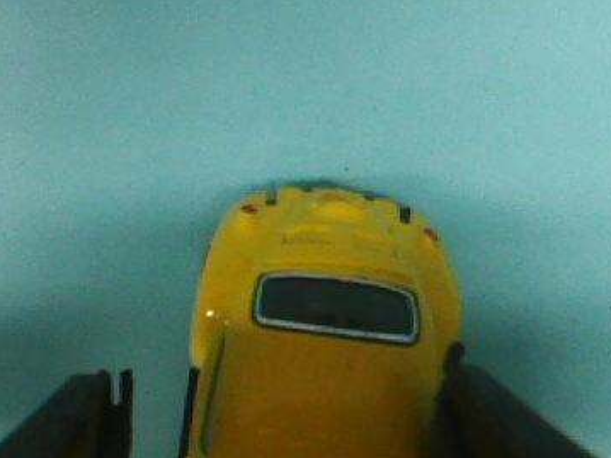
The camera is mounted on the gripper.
1. What's the distance to the spot at column 327, row 128 from the camera position, in cm? Digits only.
17.1
2. Compute the depth of the spot at column 530, row 326 in camera coordinates. Give it in cm. Digits only.
17.2
3. How long would a straight line from the spot at column 327, row 128 to the spot at column 599, row 7 be, in cm? Digits only.
6.1
